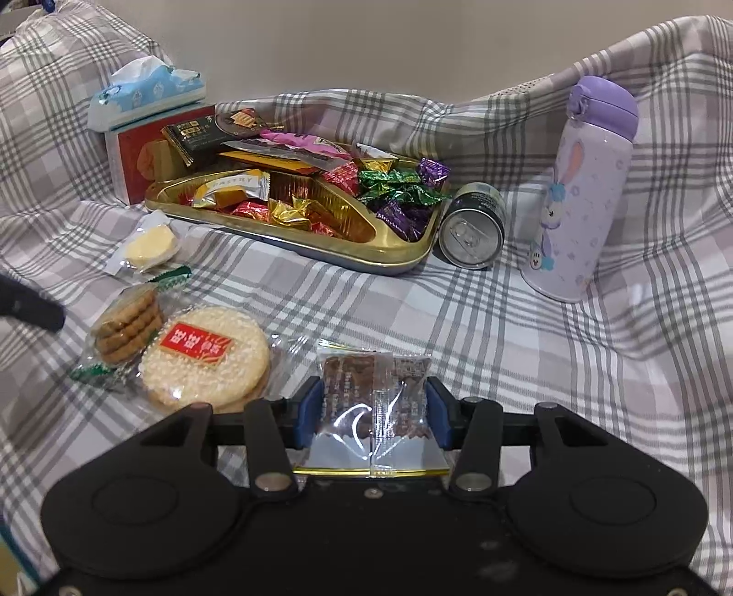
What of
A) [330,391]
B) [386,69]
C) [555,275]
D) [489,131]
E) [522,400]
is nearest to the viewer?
[330,391]

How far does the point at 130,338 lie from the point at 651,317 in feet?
1.141

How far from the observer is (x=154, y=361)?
0.485 feet

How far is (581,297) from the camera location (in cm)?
26.5

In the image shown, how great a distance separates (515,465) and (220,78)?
0.556 m

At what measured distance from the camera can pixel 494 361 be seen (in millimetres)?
201

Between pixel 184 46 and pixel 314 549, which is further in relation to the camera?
pixel 184 46

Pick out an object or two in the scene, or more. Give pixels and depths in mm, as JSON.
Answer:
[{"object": "gold tray", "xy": [321, 243], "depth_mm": 244}, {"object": "dark can", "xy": [474, 229], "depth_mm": 270}, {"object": "yellow pastry pack", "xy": [149, 245], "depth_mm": 224}, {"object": "rice cracker pack", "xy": [204, 355], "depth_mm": 155}, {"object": "brown snack packet", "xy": [374, 399], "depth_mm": 130}, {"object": "brown cookie stack pack", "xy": [128, 328], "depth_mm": 149}]

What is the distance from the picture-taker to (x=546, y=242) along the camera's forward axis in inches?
10.23

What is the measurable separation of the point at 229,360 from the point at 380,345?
0.285 feet

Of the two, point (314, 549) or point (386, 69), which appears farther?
point (386, 69)

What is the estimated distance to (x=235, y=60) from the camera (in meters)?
0.366

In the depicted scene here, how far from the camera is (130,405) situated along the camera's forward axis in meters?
0.142

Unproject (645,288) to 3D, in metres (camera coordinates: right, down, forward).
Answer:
(0.222, -0.011, 0.220)

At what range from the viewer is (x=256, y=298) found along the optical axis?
0.716ft

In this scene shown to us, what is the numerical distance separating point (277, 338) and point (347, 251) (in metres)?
0.083

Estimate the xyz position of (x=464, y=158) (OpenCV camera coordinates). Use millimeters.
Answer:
(98, -160, 352)

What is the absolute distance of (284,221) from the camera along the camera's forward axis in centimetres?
25.1
